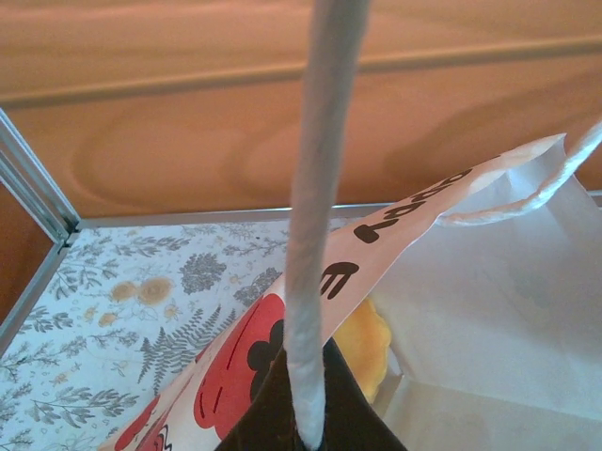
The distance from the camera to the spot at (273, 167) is 50.1 cm.
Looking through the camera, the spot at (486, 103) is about 42.7 cm away.
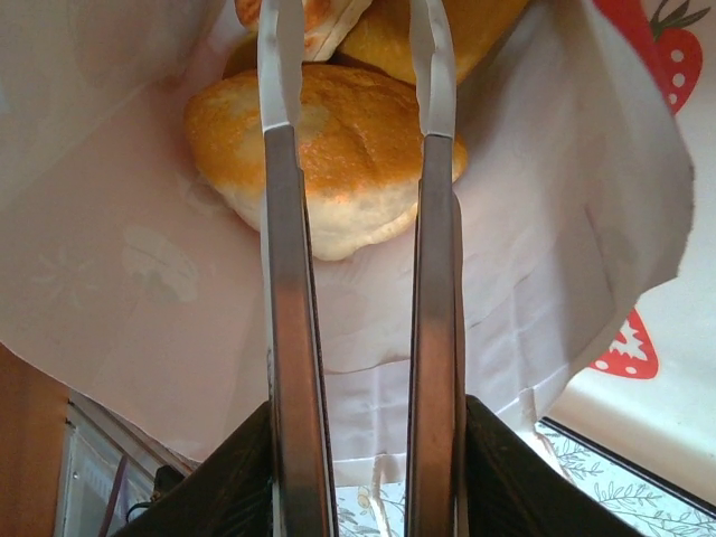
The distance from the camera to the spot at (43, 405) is 57.5 cm.
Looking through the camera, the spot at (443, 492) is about 7.4 cm away.
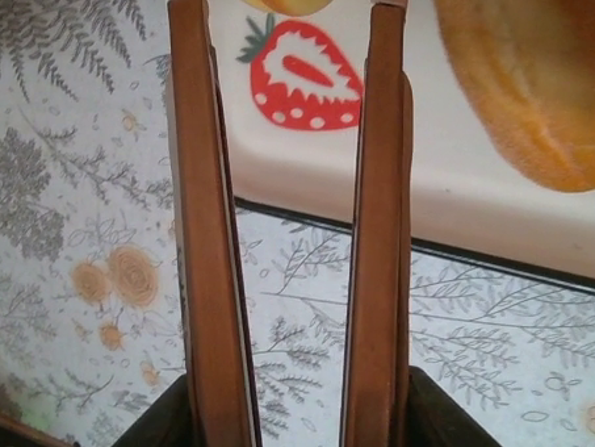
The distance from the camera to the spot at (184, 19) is 9.4 cm.
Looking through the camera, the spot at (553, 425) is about 22.0 cm away.
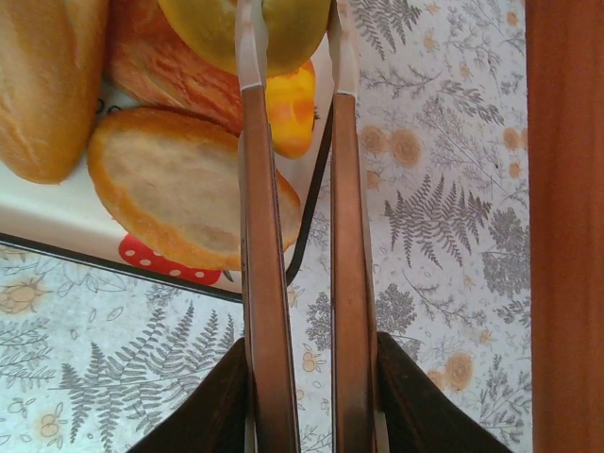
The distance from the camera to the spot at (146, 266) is 24.5 cm.
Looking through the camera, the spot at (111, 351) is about 24.3 cm away.
